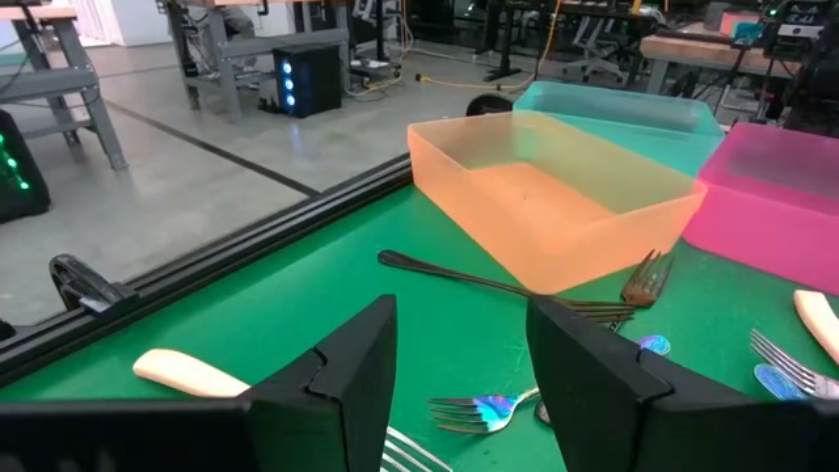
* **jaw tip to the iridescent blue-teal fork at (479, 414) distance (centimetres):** 15.9
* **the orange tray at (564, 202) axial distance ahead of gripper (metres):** 0.366
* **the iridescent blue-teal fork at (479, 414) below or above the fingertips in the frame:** below
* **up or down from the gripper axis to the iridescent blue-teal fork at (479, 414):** down
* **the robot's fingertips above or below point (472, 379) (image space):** above
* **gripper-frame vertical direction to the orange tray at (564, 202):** down
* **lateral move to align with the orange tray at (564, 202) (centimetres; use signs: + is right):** +14.6
